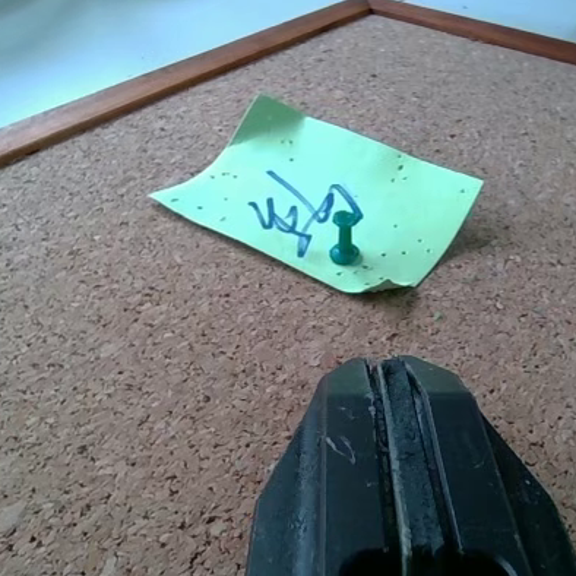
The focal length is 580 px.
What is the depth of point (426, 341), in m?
0.126
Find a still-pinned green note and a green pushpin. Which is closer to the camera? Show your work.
Still-pinned green note: pixel (291, 168), depth ≈ 17.4 cm
Green pushpin: pixel (344, 253), depth ≈ 14.4 cm
Depths: 14.4 < 17.4
Closer: green pushpin
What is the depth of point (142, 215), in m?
0.159
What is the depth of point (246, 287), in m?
0.139
